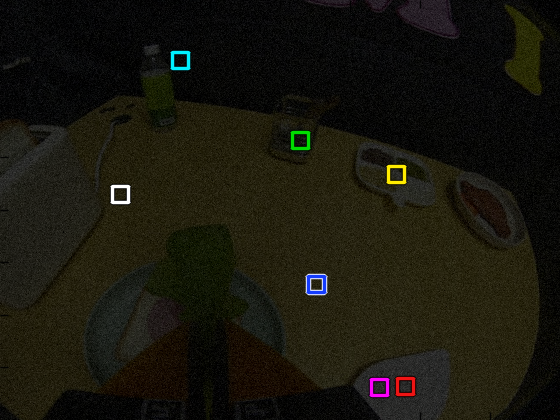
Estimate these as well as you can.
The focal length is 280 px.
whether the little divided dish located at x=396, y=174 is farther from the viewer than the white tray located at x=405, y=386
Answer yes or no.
yes

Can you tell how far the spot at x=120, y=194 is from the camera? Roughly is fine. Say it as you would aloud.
sixteen inches

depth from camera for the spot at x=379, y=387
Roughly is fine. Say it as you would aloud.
nine inches

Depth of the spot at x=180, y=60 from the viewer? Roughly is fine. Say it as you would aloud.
twenty-four inches

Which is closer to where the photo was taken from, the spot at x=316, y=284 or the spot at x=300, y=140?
the spot at x=316, y=284

